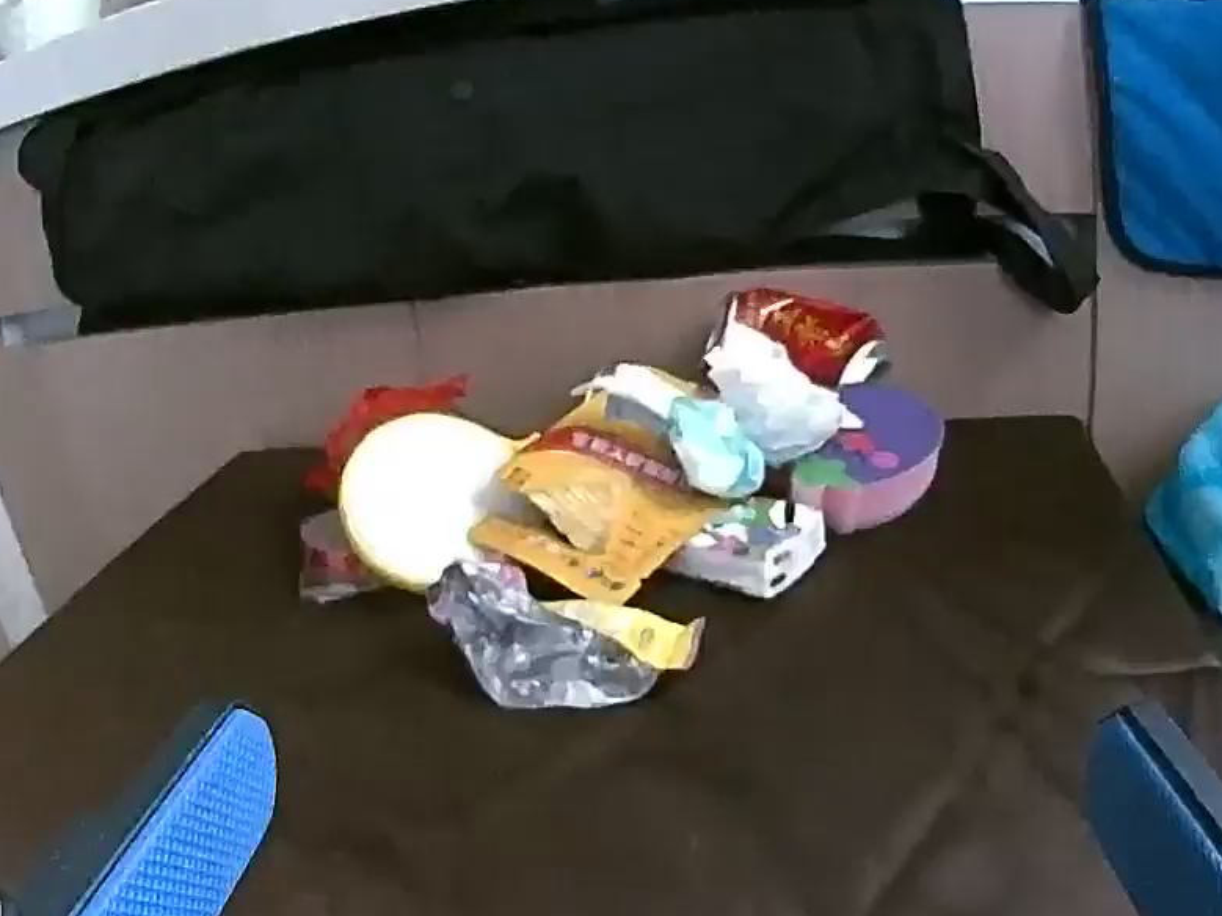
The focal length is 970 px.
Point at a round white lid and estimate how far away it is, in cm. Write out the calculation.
Location: (419, 496)
Edges: (347, 462), (475, 522)
Size in pixels = sqrt((475 - 347)^2 + (522 - 462)^2) = 141 px
True size: about 7.2 cm
Distance = focal length * true size / size in pixels = 970 * 7.2 / 141 = 49.5 cm
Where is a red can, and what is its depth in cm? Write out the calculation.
Location: (803, 328)
Edges: (762, 287), (856, 358)
Size in pixels = sqrt((856 - 762)^2 + (358 - 287)^2) = 118 px
True size: about 6.8 cm
Distance = focal length * true size / size in pixels = 970 * 6.8 / 118 = 55.9 cm
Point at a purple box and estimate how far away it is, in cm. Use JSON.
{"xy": [874, 454], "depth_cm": 48.3}
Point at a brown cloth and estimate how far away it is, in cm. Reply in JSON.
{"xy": [678, 854], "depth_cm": 29.0}
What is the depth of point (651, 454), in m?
0.484
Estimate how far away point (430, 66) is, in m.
0.555
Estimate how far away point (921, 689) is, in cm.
35.5
